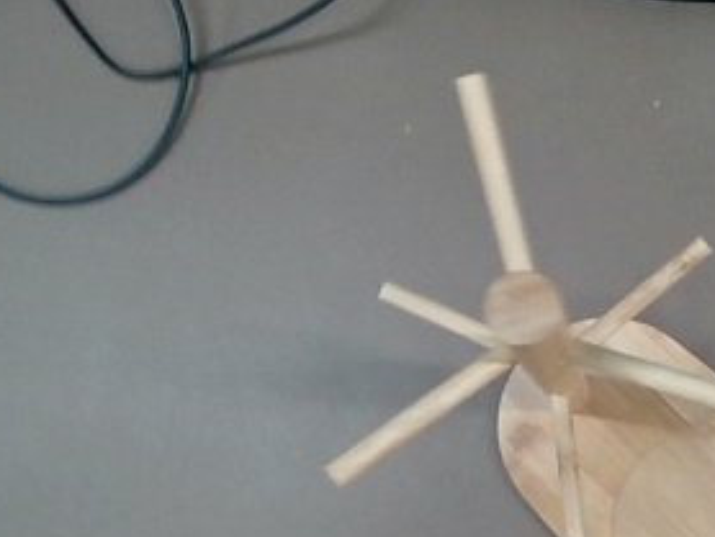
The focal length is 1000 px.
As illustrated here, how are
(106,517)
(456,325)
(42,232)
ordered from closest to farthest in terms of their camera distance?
(456,325) < (106,517) < (42,232)

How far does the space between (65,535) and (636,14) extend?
481 millimetres

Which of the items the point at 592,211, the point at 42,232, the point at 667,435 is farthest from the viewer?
the point at 42,232

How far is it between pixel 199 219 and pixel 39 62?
0.503 feet

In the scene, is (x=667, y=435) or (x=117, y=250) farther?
(x=117, y=250)

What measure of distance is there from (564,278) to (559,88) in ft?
0.392

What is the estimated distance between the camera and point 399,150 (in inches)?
25.40

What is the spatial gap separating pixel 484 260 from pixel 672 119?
0.144m

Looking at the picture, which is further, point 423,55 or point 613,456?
point 423,55

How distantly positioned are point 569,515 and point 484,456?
110mm

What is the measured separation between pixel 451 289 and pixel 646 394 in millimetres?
136

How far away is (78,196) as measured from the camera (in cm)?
69.3

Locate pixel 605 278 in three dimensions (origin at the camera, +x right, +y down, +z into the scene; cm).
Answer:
(14.9, 0.5, 59.4)

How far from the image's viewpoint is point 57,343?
0.676 meters

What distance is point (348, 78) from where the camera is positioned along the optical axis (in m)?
0.664

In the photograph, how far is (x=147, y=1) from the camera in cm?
70.9

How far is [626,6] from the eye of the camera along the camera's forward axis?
24.66 inches

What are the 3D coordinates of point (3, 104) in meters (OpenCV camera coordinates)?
(-0.223, -0.102, 0.721)

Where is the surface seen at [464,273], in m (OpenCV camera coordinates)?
(0.066, 0.003, 0.618)

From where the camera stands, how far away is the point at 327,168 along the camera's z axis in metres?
0.655

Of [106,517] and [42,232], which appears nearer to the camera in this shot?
[106,517]

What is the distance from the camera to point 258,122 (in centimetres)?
67.3

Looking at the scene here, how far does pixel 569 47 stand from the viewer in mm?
631
